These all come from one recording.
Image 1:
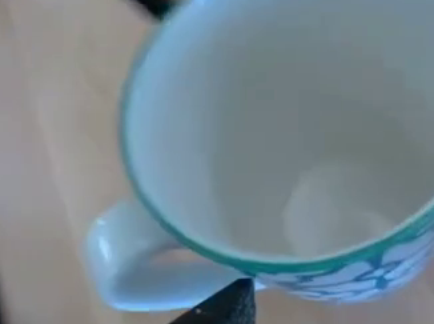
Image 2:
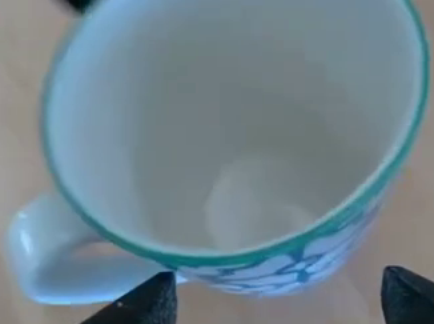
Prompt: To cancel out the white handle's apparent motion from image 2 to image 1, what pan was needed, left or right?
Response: right

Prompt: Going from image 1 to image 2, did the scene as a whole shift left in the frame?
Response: yes

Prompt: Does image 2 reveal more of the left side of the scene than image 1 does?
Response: no

